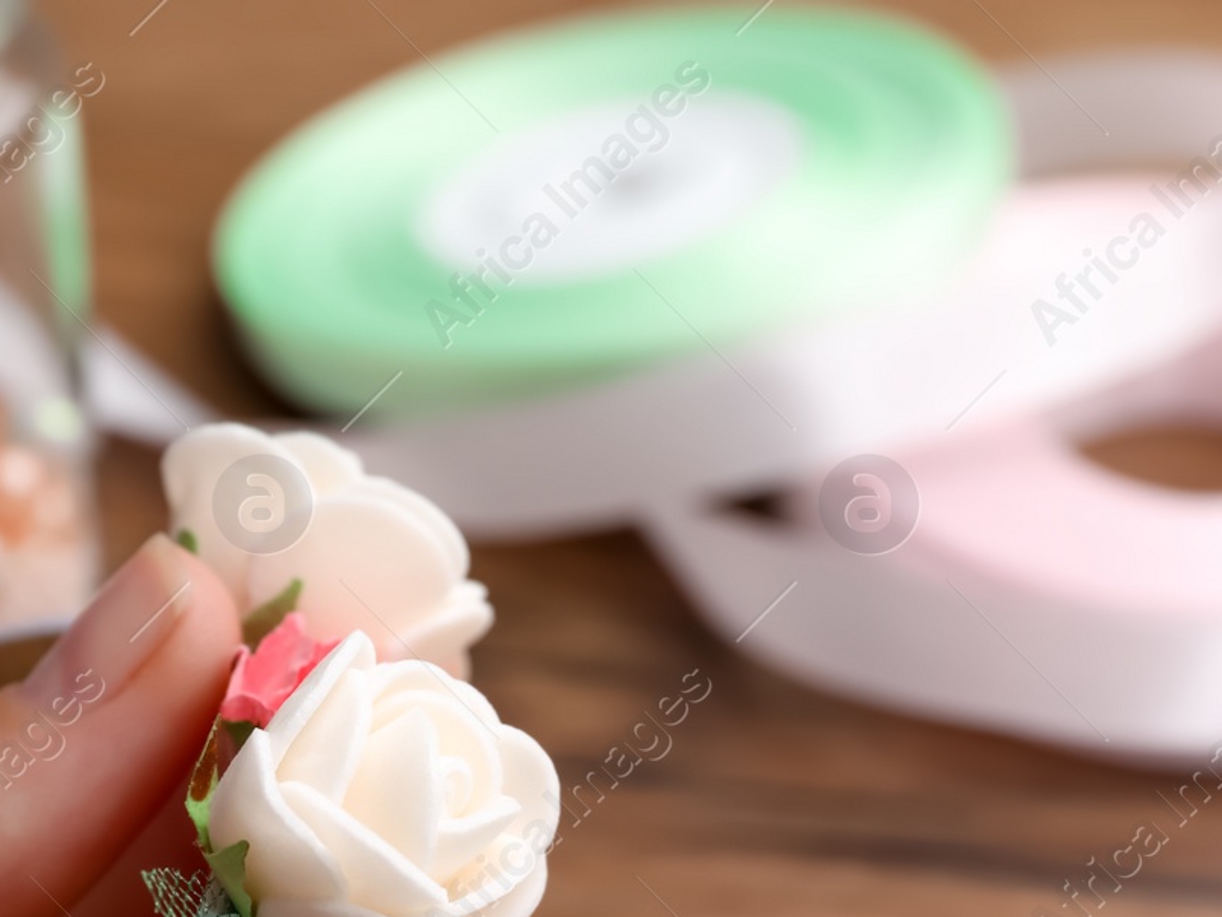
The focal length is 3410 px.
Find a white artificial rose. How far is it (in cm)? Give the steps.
Location: (388, 816)
Endpoints: (234, 757), (543, 873)
Span in the image = sqrt((543 - 234)^2 + (873 - 757)^2) = 330 px
True span: about 2.3 cm
Distance = focal length * true span / span in the image = 3410 * 2.3 / 330 = 23.8 cm
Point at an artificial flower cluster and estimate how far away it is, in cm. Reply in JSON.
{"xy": [357, 716], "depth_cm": 23.7}
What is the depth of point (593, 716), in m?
0.36
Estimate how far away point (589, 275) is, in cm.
38.8
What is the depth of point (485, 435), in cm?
37.3
